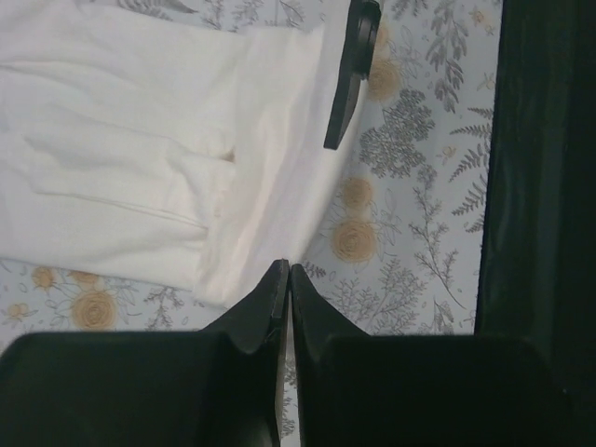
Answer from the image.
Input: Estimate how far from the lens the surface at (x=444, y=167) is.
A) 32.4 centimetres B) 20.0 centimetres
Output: A)
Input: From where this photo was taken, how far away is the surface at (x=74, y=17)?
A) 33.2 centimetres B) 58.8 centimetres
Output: A)
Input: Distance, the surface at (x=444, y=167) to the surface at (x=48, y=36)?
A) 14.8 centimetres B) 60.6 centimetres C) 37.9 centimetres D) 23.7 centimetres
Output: C)
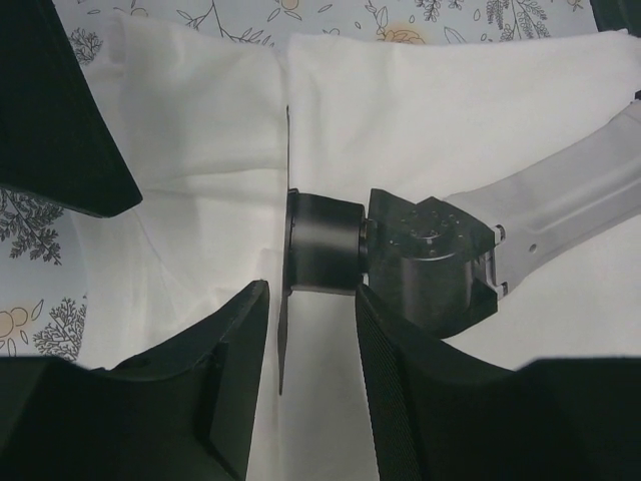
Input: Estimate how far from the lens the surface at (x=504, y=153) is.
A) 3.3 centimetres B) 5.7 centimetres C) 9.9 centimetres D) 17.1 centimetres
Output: D)
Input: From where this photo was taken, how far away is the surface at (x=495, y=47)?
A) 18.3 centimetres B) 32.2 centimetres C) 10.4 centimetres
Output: A)
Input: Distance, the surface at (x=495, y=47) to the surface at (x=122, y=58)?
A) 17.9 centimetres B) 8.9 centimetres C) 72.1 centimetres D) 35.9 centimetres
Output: A)
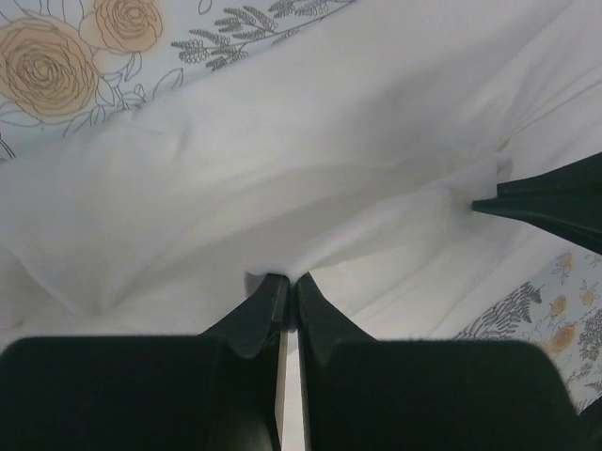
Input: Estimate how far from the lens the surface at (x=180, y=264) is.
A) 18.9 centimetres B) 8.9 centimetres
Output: A)
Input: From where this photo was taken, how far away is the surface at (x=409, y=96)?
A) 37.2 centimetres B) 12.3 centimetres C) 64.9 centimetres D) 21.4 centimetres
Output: D)
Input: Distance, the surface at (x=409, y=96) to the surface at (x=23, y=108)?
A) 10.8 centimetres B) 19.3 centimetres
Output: B)
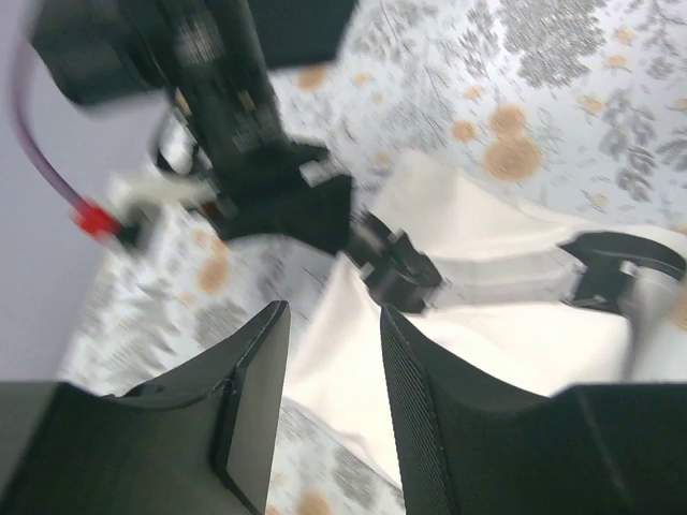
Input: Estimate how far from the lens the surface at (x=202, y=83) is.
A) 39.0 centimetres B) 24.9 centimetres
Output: B)
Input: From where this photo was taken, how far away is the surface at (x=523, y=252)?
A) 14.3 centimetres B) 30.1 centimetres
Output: B)
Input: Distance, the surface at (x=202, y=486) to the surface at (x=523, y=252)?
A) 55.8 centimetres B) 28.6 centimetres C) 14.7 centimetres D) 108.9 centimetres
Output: B)
